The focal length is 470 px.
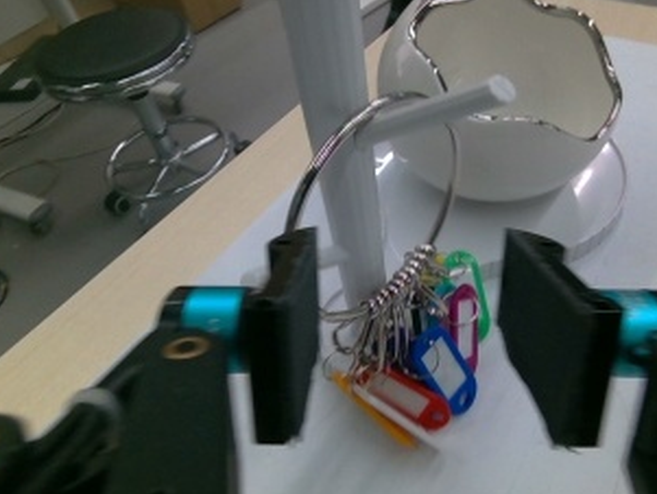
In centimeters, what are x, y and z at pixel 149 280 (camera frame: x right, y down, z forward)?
(-11.5, 2.2, 31.4)

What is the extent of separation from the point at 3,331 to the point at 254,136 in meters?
0.787

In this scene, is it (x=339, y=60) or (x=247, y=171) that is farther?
(x=247, y=171)

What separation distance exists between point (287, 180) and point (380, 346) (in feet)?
0.637

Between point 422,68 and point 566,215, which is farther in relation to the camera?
point 566,215

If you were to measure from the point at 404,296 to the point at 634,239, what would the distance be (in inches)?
6.53

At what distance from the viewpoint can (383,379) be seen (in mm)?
202

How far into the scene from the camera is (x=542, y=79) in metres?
0.283

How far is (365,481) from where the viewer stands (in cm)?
20.4

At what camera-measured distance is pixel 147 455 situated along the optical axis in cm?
5.1

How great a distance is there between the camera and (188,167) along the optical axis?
124.3 cm

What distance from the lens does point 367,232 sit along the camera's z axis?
0.561 feet

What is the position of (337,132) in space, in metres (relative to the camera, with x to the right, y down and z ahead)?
(0.003, -0.033, 0.136)

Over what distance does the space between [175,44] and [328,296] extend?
0.842 meters

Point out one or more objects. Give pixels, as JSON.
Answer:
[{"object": "key ring", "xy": [372, 156]}]

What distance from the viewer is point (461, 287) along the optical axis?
0.208 meters

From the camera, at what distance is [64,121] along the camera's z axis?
1669 mm
